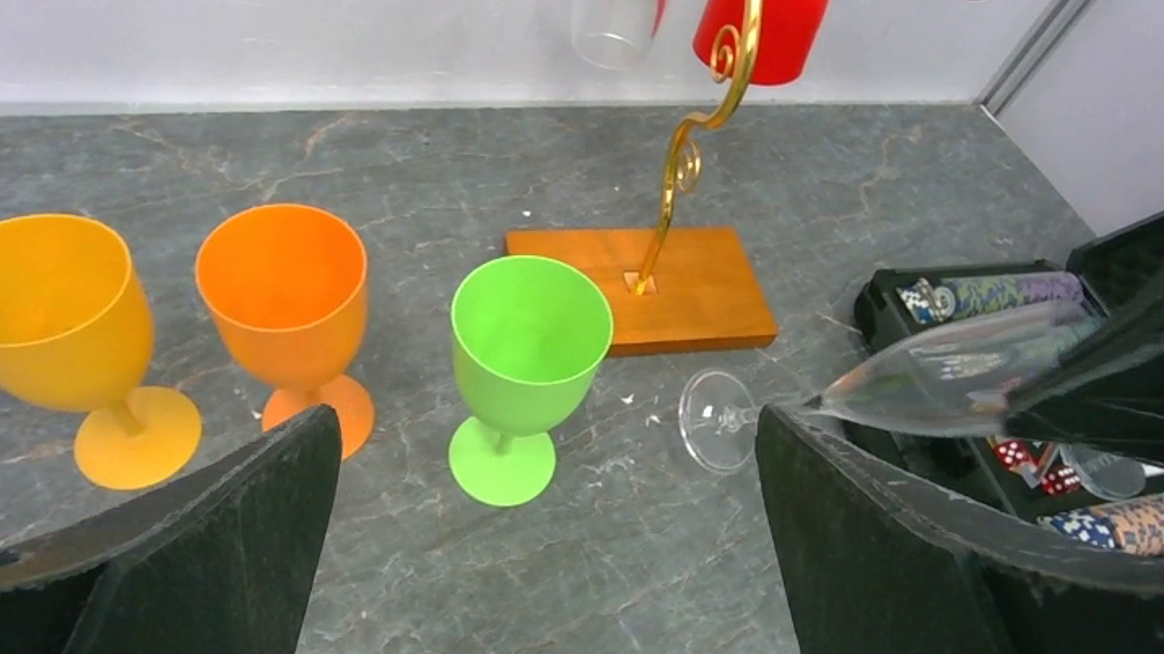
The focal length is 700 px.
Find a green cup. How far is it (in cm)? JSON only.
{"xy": [529, 306], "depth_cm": 40.6}
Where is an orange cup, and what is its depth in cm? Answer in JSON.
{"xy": [280, 257], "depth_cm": 39.6}
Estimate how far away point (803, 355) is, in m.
0.598
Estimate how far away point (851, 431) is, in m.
0.550
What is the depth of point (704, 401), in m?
0.553
